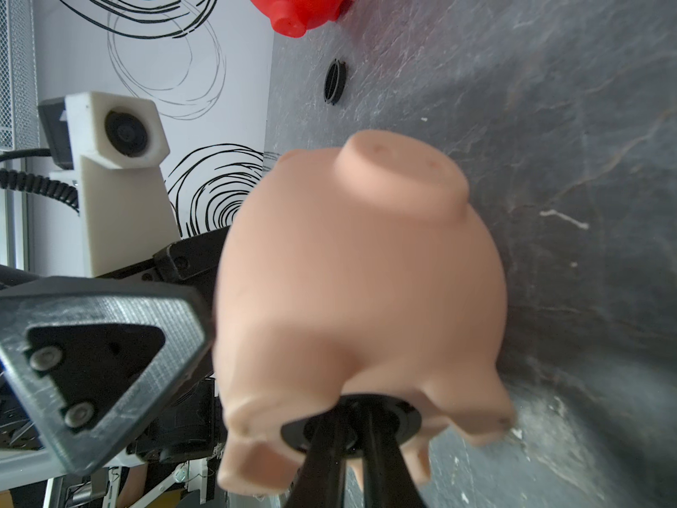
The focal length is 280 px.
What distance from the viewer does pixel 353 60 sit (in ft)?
0.79

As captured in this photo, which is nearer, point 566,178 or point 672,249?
point 672,249

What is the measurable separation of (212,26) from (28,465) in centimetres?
67.4

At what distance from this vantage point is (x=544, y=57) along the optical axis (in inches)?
3.90

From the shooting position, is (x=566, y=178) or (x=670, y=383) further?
(x=566, y=178)

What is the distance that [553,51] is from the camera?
0.317ft

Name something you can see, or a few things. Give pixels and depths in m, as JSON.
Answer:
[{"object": "loose black plug", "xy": [334, 81], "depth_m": 0.263}, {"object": "black belly plug", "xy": [399, 417], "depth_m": 0.082}]

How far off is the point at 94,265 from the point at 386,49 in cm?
21.0

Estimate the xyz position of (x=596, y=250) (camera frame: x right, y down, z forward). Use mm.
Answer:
(79, -1, 83)

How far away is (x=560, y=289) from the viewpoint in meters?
0.09

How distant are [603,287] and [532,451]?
5.8 centimetres

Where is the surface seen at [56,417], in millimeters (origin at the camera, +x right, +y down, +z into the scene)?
(-94, 51, 100)

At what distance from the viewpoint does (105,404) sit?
106 millimetres

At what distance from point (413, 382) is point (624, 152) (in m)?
0.09

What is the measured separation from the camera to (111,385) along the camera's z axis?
0.358 ft

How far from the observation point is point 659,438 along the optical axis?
0.226 ft

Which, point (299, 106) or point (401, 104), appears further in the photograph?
point (299, 106)

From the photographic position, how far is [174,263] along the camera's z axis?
0.518 ft
